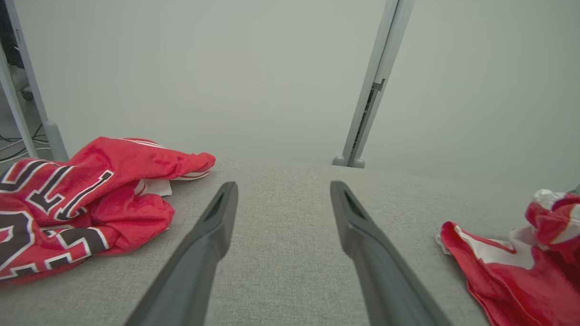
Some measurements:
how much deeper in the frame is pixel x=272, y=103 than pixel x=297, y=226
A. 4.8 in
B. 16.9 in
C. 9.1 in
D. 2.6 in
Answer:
B. 16.9 in
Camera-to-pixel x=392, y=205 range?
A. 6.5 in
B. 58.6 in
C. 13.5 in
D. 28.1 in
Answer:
C. 13.5 in
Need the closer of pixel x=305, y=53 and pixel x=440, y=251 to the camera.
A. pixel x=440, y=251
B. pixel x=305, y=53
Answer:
A. pixel x=440, y=251
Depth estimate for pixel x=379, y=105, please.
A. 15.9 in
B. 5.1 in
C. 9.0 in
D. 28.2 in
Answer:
D. 28.2 in
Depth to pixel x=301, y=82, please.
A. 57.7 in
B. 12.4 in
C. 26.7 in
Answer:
C. 26.7 in
